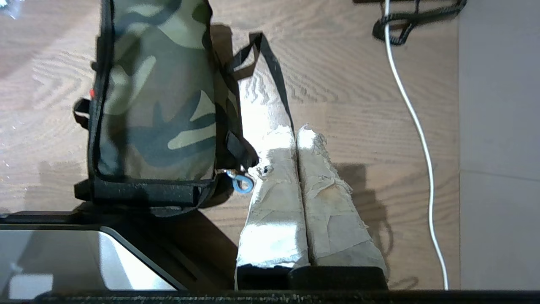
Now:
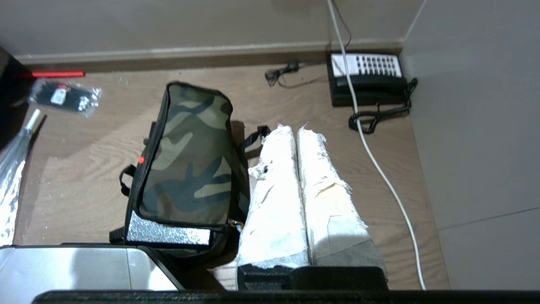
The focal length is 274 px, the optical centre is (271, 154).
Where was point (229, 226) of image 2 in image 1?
[217, 176]
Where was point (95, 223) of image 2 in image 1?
[64, 160]
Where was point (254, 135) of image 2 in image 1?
[244, 50]
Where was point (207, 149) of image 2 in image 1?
[179, 80]
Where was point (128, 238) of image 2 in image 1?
[96, 195]
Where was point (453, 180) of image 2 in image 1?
[503, 121]
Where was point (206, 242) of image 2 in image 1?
[190, 200]
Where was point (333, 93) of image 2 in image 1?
out of view
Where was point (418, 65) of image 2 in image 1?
out of view
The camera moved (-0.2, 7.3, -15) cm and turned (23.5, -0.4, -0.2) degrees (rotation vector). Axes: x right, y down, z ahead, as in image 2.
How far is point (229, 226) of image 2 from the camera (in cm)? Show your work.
Same point in image 1: (217, 176)
Lens distortion: small
Without the rotation = (217, 176) rotated by (-23.5, 0.4, 0.2) degrees = (212, 300)
Parallax in y = 300 - 226 = 74 px
Pixels from centre = 300 - 154 = 146 px
Depth = (focal length × move down - pixels from centre × move ahead) / parallax = (274 × 7.3 - 146 × (-15)) / 74 = (2000.2 - (-2190)) / 74 = 4190.2 / 74 = 56.6 cm
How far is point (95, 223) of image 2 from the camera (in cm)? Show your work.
Same point in image 1: (64, 160)
Lens distortion: small
Without the rotation = (64, 160) rotated by (-23.5, 0.4, 0.2) degrees = (46, 279)
Parallax in y = 279 - 223 = 56 px
Pixels from centre = 279 - 154 = 125 px
Depth = (focal length × move down - pixels from centre × move ahead) / parallax = (274 × 7.3 - 125 × (-15)) / 56 = (2000.2 - (-1875)) / 56 = 3875.2 / 56 = 69.2 cm
